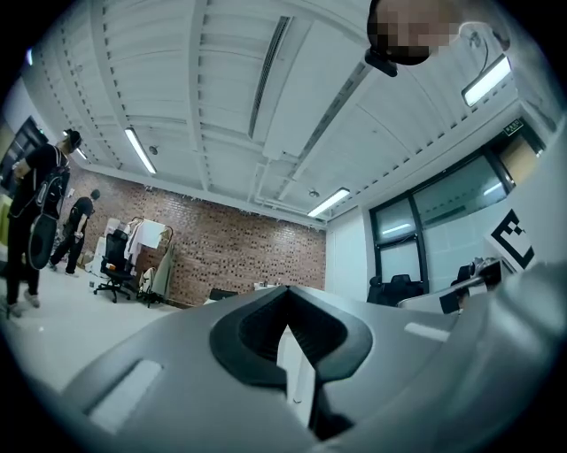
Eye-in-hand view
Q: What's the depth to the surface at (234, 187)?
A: 3.04 meters
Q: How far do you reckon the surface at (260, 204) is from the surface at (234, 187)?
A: 0.78 meters
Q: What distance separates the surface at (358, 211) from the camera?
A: 2.77 meters
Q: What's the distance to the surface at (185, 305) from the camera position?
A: 2.04 meters
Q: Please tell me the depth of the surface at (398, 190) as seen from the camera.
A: 2.02 meters
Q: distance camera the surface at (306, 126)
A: 1.29 meters
